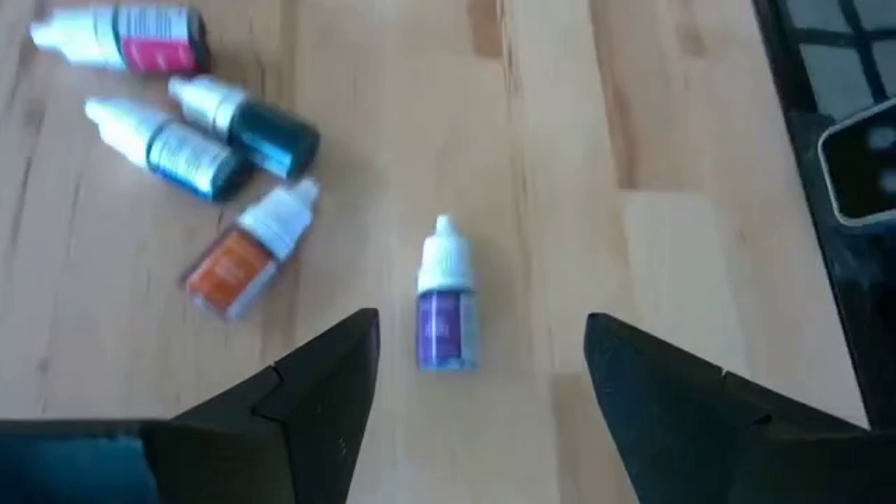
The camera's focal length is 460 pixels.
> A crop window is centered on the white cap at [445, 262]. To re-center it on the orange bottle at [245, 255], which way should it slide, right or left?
left
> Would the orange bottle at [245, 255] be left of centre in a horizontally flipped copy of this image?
no
